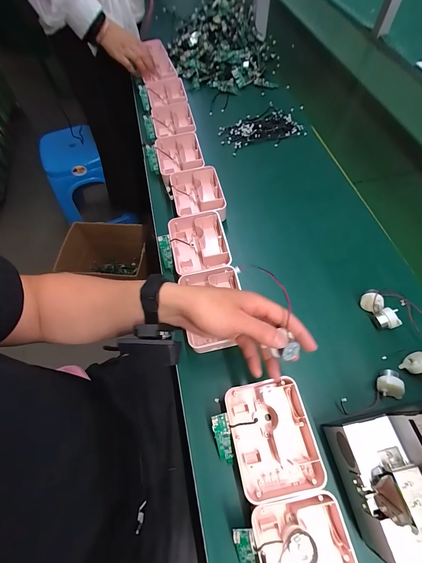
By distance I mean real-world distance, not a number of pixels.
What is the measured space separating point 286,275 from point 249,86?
60.6 centimetres

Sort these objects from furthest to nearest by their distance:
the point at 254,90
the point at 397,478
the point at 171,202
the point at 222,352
the point at 254,90 → the point at 171,202 → the point at 222,352 → the point at 397,478

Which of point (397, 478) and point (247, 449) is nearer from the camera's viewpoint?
point (397, 478)

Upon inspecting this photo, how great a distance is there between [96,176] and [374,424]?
1.241 meters

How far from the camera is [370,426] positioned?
298 mm

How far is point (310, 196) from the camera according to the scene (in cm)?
58.1

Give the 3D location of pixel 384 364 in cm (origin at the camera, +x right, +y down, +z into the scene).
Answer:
(26.2, 12.5, 40.1)

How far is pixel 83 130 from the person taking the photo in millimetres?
1185

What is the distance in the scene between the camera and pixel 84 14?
0.714 m

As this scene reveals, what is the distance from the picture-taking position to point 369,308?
0.430m

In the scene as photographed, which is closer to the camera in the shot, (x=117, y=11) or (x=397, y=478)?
(x=397, y=478)

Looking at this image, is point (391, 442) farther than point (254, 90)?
No

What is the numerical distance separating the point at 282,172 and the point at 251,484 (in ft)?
1.918

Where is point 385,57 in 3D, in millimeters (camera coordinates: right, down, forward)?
(584, -749, 885)

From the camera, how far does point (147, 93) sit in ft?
2.363

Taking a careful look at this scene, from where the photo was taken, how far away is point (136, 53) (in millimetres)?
744

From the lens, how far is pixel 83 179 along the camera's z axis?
3.738 ft

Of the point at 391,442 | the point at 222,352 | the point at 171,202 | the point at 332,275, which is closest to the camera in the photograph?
the point at 391,442

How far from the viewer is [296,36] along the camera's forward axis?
0.781m

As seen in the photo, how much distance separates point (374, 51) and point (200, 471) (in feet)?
4.269

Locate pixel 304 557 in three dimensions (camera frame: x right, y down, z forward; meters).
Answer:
(0.100, 0.293, 0.282)

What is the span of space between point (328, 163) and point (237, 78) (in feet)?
1.312

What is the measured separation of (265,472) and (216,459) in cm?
6.9
